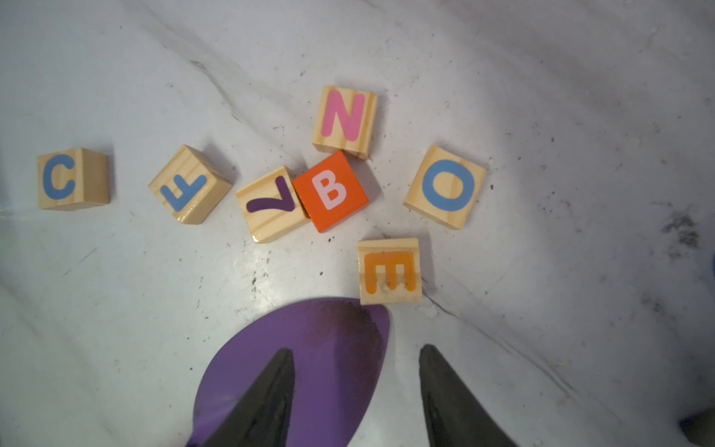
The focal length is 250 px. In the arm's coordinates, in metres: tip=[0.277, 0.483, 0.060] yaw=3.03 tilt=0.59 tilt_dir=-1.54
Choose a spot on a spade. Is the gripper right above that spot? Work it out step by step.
Spade: pixel (329, 329)
Where the gripper would land: (360, 337)
Error right in the picture ≈ -0.015 m
Error up in the picture ≈ 0.003 m
Picture right, in the arm's axes = (cos(yaw), sin(yaw)) = (cos(3.03), sin(3.03)) = (-0.994, 0.111)
Picture up, in the arm's axes = (-sin(yaw), cos(yaw)) = (-0.111, -0.994)
Move = error right × picture right + error up × picture up = -0.015 × (-0.994, 0.111) + 0.003 × (-0.111, -0.994) = (0.015, -0.005) m
New position = tip + move = (0.277, 0.483) + (0.015, -0.005) = (0.292, 0.478) m
Distance to move = √(0.015² + (-0.005)²) = 0.016 m
Lined up (within 0.02 m)? 0.016 < 0.02, so yes
